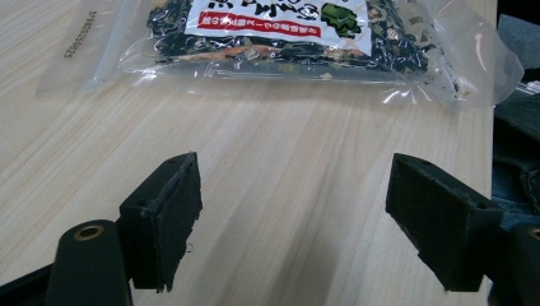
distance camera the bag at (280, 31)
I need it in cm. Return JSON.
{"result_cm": 17.7}
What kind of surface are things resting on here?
They are on a light-coloured surface with a wood grain.
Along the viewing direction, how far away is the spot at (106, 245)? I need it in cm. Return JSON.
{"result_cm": 5.9}
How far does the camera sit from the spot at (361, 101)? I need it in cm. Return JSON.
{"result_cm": 17.7}
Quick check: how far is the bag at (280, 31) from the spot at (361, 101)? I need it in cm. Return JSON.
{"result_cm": 6.8}
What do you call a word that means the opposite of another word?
An antonym
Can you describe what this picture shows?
A clear plastic packet of dark, flaky dried food with a white, red and green label lies on a pale wooden surface, with two black gripper fingers in the foreground.
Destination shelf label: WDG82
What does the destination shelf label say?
The destination shelf label says WDG82.
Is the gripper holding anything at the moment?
No, the gripper's fingers are open with nothing between them.
